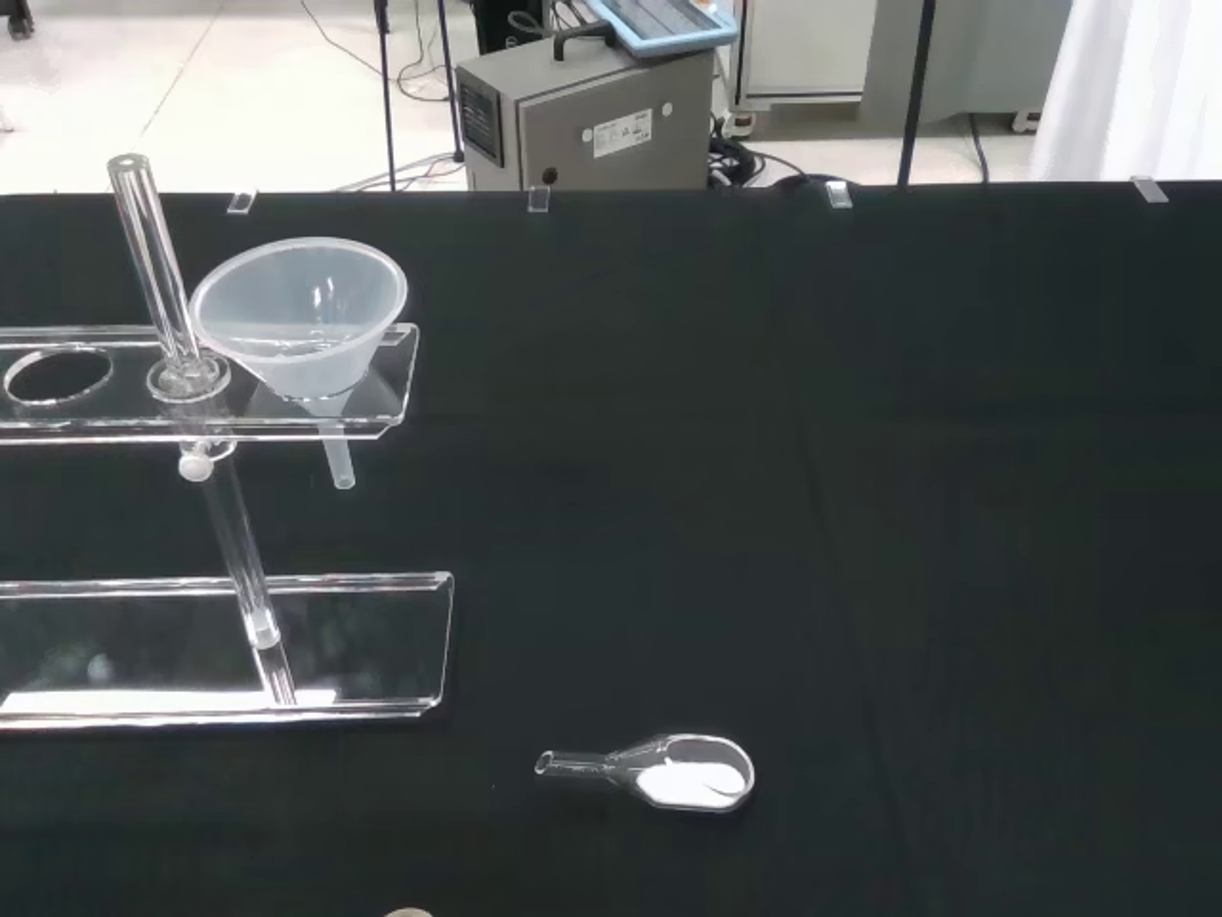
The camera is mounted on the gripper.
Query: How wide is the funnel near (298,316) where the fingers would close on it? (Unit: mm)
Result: 77 mm
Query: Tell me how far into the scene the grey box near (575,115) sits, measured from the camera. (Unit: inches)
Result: 66.8 in
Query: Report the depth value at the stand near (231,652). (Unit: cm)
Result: 63.9 cm
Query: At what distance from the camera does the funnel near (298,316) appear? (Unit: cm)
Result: 52.4 cm
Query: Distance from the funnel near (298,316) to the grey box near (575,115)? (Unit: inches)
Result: 49.4 in
